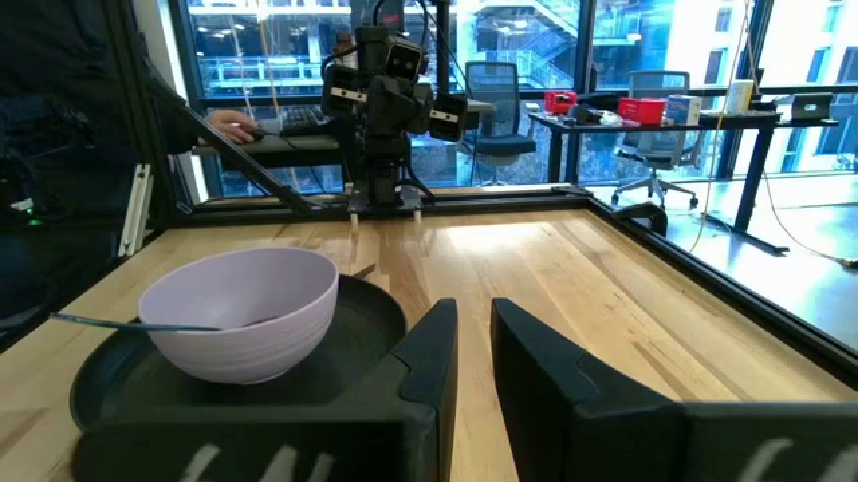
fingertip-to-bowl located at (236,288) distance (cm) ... 35.3
